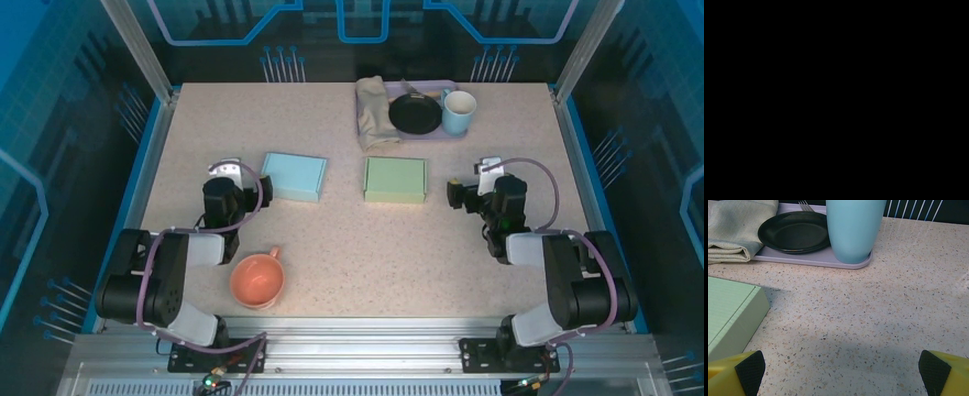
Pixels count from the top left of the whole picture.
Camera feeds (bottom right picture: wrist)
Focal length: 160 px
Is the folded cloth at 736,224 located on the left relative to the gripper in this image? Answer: yes
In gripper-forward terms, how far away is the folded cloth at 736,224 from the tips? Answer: Around 24.6 cm forward.
